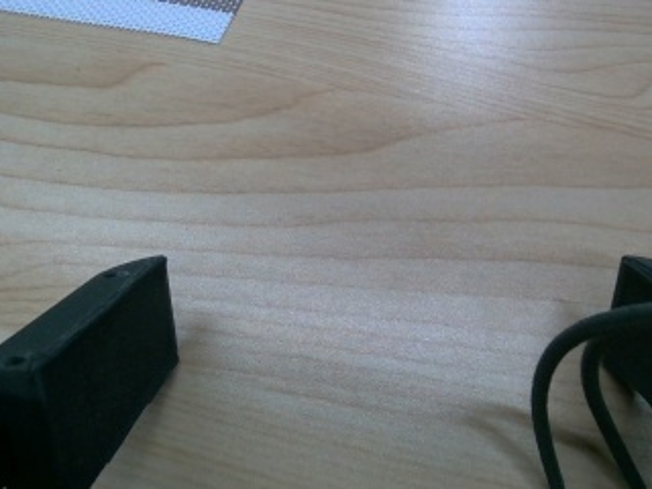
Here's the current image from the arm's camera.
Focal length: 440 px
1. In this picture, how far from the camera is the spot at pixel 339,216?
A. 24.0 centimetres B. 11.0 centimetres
B. 11.0 centimetres
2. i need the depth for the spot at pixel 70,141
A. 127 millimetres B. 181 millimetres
A. 127 millimetres
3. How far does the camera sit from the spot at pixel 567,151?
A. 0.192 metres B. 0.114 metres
B. 0.114 metres
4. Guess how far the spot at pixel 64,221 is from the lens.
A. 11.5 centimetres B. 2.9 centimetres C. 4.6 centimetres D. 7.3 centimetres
A. 11.5 centimetres
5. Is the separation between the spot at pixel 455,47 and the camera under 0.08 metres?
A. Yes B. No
B. No
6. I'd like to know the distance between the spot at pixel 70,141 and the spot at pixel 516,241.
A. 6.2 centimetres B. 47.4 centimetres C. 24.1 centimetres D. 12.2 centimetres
D. 12.2 centimetres
